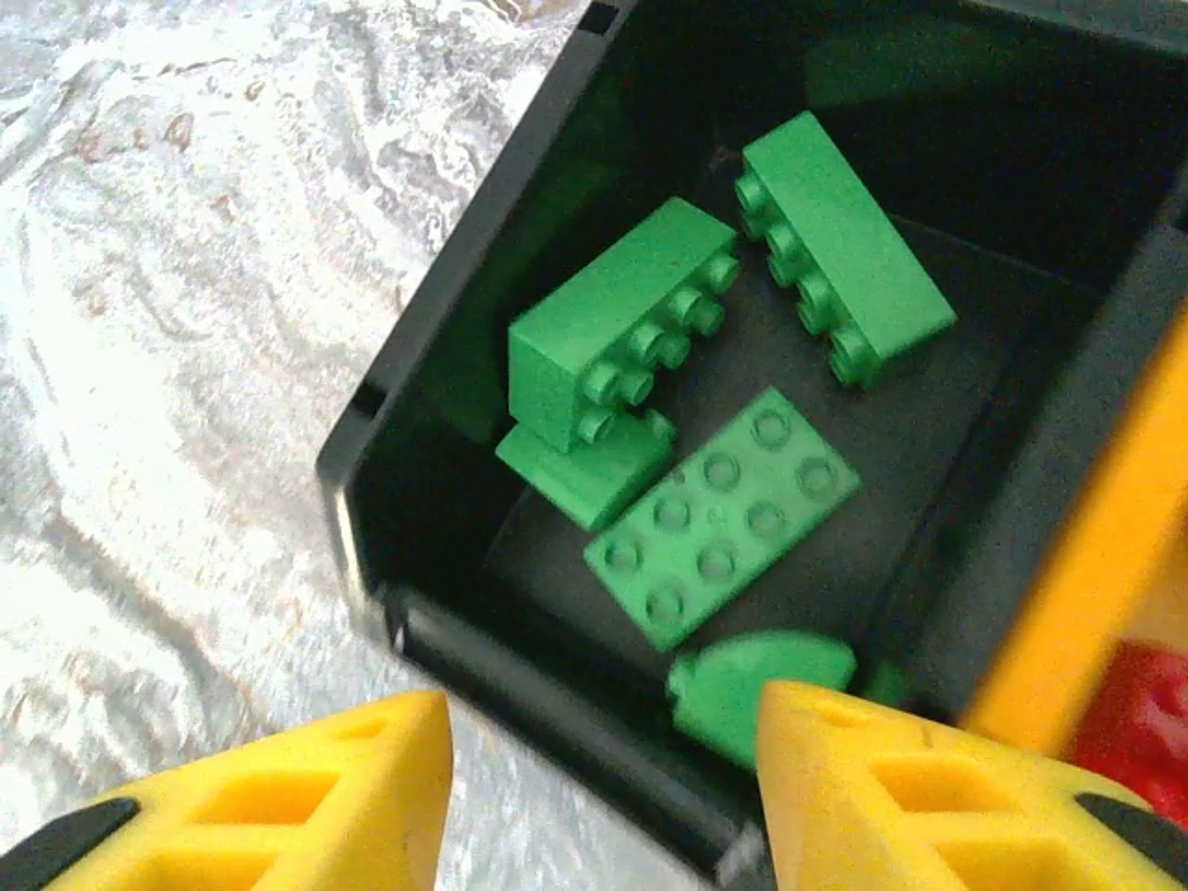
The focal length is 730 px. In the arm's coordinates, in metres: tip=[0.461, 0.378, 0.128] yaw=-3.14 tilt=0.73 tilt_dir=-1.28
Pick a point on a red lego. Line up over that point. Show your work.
Red lego: pixel (1142, 724)
Going straight down, the gripper lands at: (684, 684)
Error right in the image: about 0.092 m
Error up in the image: about -0.009 m
Image right, in the arm's axes = (cos(yaw), sin(yaw)) = (cos(-3.14), sin(-3.14)) = (-1.000, -0.002)
Image up, in the arm's axes = (-sin(yaw), cos(yaw)) = (0.002, -1.000)
Move = error right * image right + error up * image up = 0.092 * (-1.000, -0.002) + (-0.009) * (0.002, -1.000) = (-0.092, 0.009) m
Goal = tip + move = (0.461, 0.378) + (-0.092, 0.009) = (0.369, 0.387) m
Length of the move = sqrt((-0.092)^2 + 0.009^2) = 0.092 m
Lined up already (within 0.02 m)? 0.092 >= 0.02, so no
